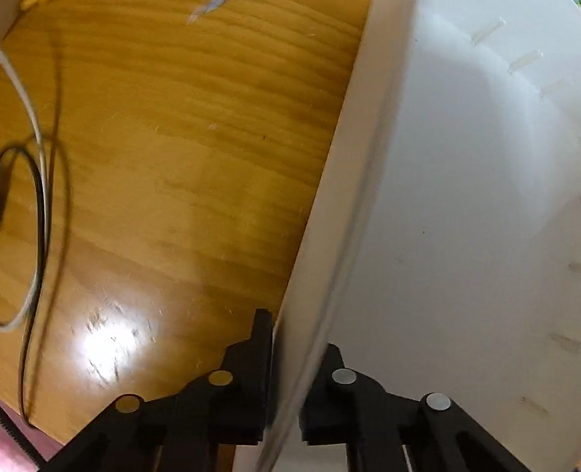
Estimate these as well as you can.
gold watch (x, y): Gold watch not found
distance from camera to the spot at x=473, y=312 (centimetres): 14.9
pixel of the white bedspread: White bedspread not found
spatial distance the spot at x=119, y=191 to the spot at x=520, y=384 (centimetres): 28.8
